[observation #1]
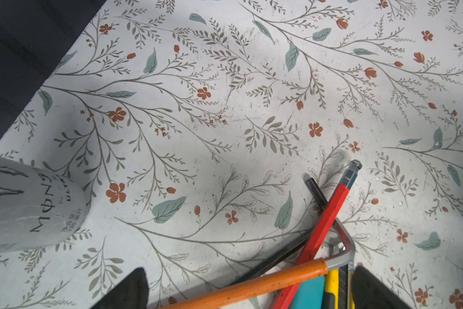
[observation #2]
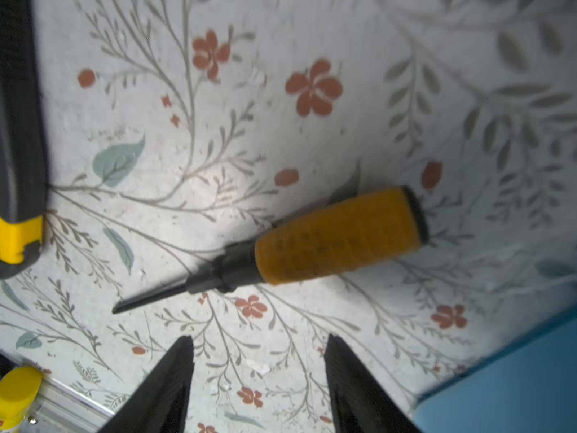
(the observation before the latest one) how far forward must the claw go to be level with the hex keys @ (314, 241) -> 7 cm
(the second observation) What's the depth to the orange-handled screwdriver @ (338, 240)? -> 8 cm
